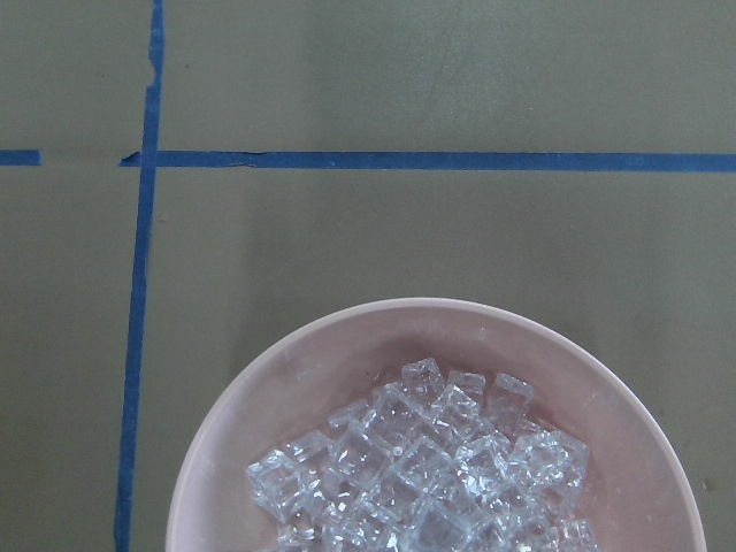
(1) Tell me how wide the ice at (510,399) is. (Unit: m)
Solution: ~0.019 m.
